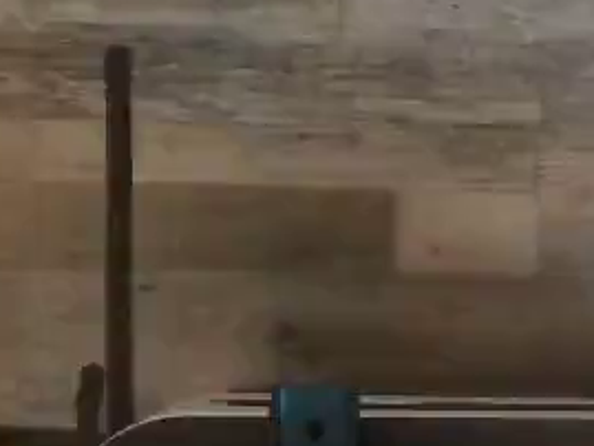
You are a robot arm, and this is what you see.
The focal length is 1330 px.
**Compare the depth of the spot at pixel column 301, row 402 and the spot at pixel column 153, row 160; which is closer to the camera?**
spot at pixel column 301, row 402

**How far away from the viewer does the spot at pixel column 32, row 124 sit? [centimeters] Leave out the unit.**
103.2

**Can you estimate how far the spot at pixel column 153, row 82 is from the spot at pixel column 153, row 160? [centimeters] Leave out the unit.**
5.8

**Could you work out the distance between the spot at pixel column 257, row 89 and the spot at pixel column 32, row 124? [centimeters] Leave out the unit.**
17.1

**Estimate, in the real 3D scene, the distance from the spot at pixel column 301, row 402 to the spot at pixel column 191, row 118. [centimeters] Leave out the unit.**
40.9

